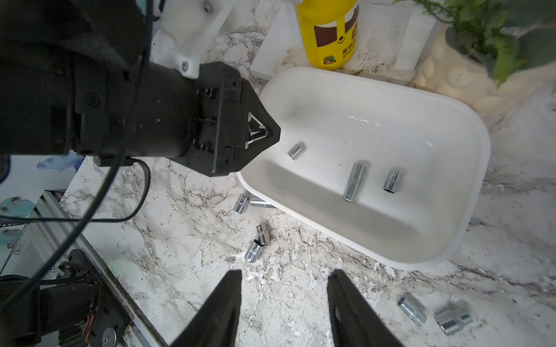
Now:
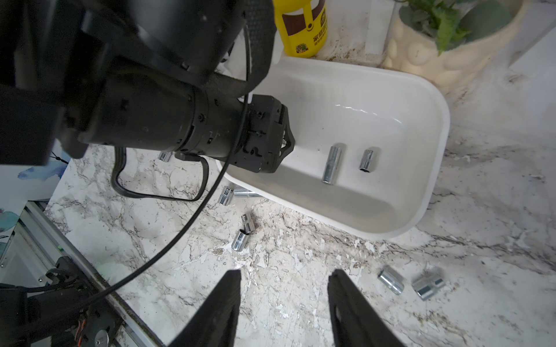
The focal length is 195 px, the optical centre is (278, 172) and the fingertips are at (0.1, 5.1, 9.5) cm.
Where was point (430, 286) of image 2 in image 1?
[455, 321]
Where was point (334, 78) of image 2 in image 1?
[360, 93]
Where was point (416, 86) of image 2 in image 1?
[453, 109]
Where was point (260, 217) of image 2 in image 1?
[276, 229]
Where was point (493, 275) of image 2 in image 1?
[525, 315]
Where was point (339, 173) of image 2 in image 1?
[361, 192]
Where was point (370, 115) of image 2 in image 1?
[398, 134]
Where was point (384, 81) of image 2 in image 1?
[417, 101]
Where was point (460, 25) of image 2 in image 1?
[518, 55]
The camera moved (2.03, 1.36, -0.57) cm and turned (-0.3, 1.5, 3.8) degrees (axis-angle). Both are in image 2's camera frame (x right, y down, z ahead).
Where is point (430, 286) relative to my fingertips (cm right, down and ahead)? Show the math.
Same point in image 1: (455, 321)
Lens distortion: small
Without the rotation = (455, 321) rotated by (0.3, -1.5, -3.8) degrees = (454, 304)
Parallax in x = 454 - 430 = 24 px
Pixels from centre = 454 - 278 = 176 px
Depth = (focal length × move right - pixels from centre × move ahead) / parallax = (195 × 2.03 - 176 × (-0.57)) / 24 = (395.85 - (-100.32)) / 24 = 496.17 / 24 = 20.7 cm
Right of the camera ≈ 16.1 cm
Down from the camera ≈ 11.4 cm
From the fingertips = (right, down, depth) - fingertips = (16.1, 11.4, 20.7) - (0.1, 5.1, 9.5) = (16.0, 6.3, 11.2) cm
Between the fingers? no
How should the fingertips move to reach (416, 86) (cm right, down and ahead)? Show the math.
Same point in image 1: (453, 109)
Lens distortion: small
Without the rotation = (453, 109) rotated by (0.3, -1.5, -3.8) degrees = (440, 98)
Parallax in x = 440 - 416 = 24 px
Pixels from centre = 440 - 278 = 162 px
Depth = (focal length × move right - pixels from centre × move ahead) / parallax = (195 × 2.03 - 162 × (-0.57)) / 24 = (395.85 - (-92.34)) / 24 = 488.19 / 24 = 20.3 cm
Right of the camera ≈ 14.3 cm
Down from the camera ≈ -8.4 cm
From the fingertips = (right, down, depth) - fingertips = (14.3, -8.4, 20.3) - (0.1, 5.1, 9.5) = (14.2, -13.5, 10.8) cm
Between the fingers? no
